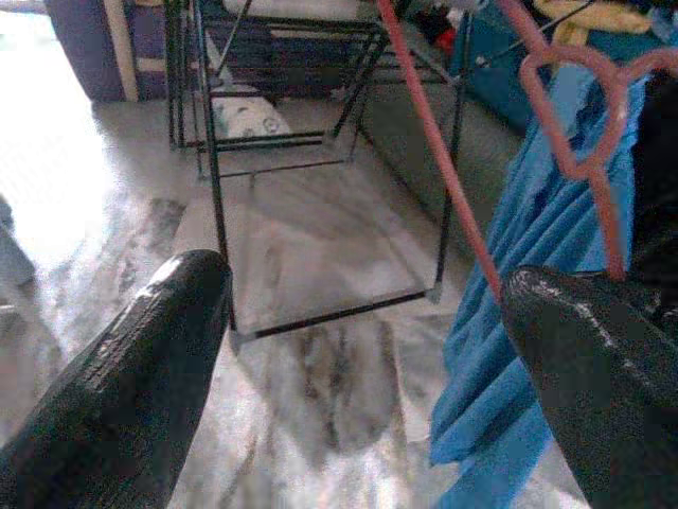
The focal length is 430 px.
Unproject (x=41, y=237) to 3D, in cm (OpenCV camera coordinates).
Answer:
(-71.0, -4.0, 101.1)

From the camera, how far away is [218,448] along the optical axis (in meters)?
0.777

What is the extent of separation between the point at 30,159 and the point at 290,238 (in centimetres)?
75.4

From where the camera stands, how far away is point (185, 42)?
3.206 feet

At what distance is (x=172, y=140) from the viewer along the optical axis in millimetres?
1254

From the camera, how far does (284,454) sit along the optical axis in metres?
0.794

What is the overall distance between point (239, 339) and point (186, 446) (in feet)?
2.772

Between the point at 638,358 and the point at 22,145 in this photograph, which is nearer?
the point at 638,358

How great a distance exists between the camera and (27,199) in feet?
3.550

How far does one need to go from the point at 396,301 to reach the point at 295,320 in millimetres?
261

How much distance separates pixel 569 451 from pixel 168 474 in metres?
0.069

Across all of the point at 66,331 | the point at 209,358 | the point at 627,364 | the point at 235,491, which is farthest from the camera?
the point at 66,331

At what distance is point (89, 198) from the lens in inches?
44.33

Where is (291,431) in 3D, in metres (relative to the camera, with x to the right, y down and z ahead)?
(-0.098, 0.339, 0.825)

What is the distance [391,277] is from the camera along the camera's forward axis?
1.142 metres

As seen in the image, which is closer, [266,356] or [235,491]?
[235,491]

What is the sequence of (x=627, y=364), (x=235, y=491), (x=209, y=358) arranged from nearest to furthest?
(x=627, y=364)
(x=209, y=358)
(x=235, y=491)

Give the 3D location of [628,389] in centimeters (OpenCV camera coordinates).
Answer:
(4.2, 2.0, 6.4)

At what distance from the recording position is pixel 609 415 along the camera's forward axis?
6.7 cm

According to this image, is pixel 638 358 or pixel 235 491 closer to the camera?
pixel 638 358

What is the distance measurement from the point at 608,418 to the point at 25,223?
4.131 ft

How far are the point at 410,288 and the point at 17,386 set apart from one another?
85.6 cm

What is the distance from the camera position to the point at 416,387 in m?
0.941
